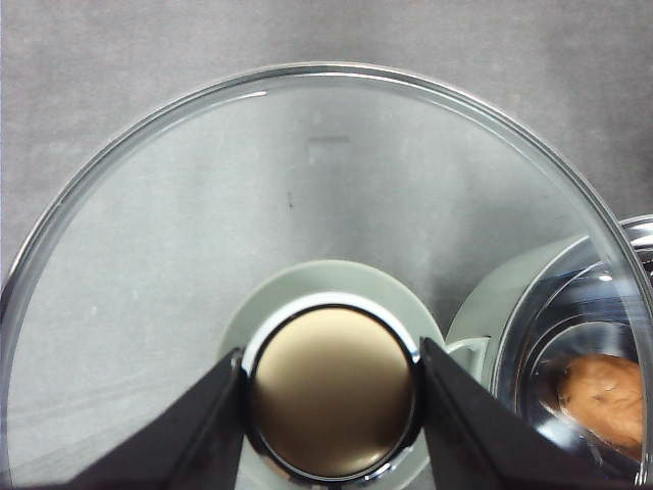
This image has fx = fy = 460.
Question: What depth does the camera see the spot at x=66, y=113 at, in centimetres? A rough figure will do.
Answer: 44 centimetres.

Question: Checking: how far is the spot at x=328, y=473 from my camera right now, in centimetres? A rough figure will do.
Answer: 10 centimetres.

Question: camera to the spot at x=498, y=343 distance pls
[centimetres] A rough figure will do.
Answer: 26 centimetres.

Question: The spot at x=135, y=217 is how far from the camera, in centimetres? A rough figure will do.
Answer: 42 centimetres.

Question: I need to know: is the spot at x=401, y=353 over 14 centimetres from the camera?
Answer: Nope.

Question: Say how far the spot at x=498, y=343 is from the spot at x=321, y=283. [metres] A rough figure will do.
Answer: 0.18 metres.

